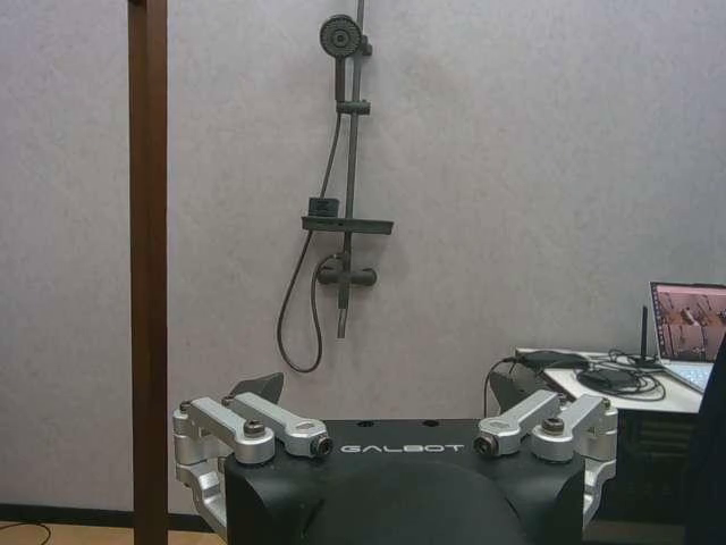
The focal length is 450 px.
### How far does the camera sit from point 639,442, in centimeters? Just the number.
105

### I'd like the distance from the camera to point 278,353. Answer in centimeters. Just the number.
154

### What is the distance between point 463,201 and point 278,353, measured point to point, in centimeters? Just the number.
81

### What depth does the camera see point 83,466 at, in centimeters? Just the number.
160

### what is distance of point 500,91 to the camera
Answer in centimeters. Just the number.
144

